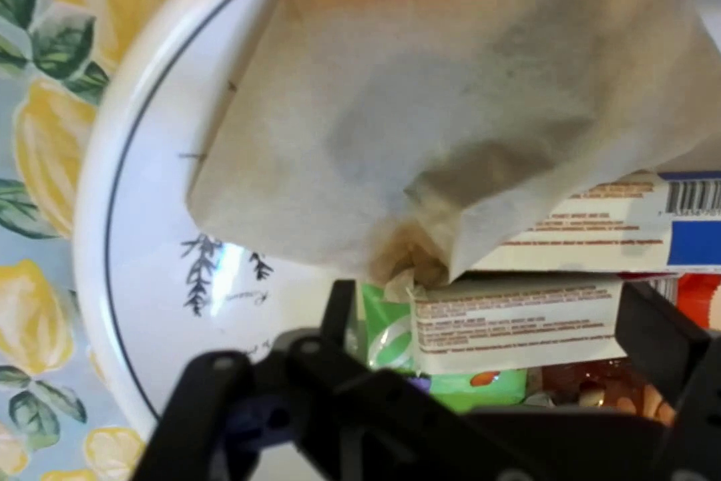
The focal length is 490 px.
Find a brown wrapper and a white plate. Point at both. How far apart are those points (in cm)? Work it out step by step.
Brown wrapper: pixel (430, 114), depth ~ 14.8 cm
White plate: pixel (169, 92), depth ~ 14.3 cm
Offset across the image ~ 7.7 cm
Depth offset = 14.8 - 14.3 = 0.5 cm
Total distance = sqrt(offset across the image**2 + depth offset**2) = sqrt(7.7**2 + 0.5**2) = 7.7 cm
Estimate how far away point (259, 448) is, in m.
0.115
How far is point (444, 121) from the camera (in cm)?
15.0
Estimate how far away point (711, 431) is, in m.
0.081
